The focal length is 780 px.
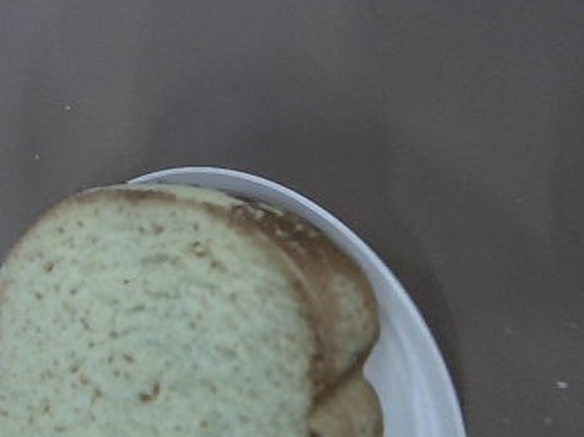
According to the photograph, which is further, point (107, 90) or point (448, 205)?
point (107, 90)

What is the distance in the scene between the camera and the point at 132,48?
1.078 ft

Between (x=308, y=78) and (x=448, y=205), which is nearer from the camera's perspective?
(x=448, y=205)

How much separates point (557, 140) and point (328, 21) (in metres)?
0.092

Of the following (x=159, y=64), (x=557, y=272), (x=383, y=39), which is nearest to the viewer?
(x=557, y=272)

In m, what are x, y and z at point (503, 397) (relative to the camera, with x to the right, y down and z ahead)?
(0.068, 0.057, 0.262)

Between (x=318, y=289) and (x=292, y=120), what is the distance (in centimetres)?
10.2

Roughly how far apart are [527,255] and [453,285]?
2.7 cm

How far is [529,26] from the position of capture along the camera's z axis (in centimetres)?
25.4

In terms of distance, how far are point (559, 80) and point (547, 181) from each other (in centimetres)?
3.2

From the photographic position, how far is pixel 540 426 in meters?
0.258

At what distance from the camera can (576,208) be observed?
0.820 feet

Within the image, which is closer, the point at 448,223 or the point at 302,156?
the point at 448,223

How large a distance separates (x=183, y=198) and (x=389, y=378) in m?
0.097

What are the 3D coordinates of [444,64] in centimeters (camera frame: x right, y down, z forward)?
(5.2, -5.3, 26.7)

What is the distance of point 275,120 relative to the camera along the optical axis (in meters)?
0.298

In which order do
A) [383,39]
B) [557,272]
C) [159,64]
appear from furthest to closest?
[159,64] → [383,39] → [557,272]

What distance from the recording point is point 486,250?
0.864 feet

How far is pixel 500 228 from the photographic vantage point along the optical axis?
0.856ft

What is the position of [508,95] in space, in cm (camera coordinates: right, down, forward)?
(7.1, -4.1, 25.8)

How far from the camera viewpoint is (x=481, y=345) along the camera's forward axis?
265mm

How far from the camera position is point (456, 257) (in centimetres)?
26.8
